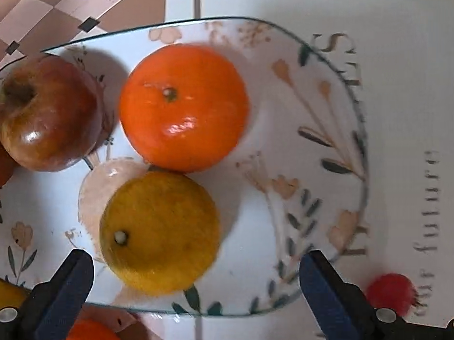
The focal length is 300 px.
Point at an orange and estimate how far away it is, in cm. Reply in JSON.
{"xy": [185, 106], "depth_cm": 12.0}
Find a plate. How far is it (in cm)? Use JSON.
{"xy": [289, 192], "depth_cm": 15.4}
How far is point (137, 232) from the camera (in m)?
0.11
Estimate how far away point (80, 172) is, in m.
0.18
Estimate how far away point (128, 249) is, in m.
0.11
